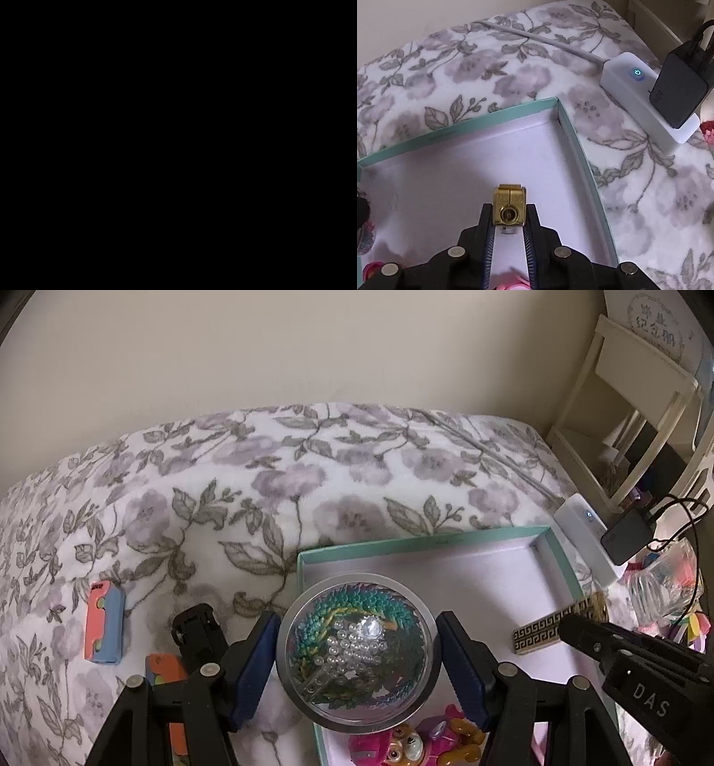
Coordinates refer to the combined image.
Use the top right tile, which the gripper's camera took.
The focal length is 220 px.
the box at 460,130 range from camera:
7.7 inches
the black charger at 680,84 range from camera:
5.5 inches
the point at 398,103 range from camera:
9.9 inches
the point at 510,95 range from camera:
9.4 inches
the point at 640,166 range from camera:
7.5 inches
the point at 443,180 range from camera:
7.7 inches
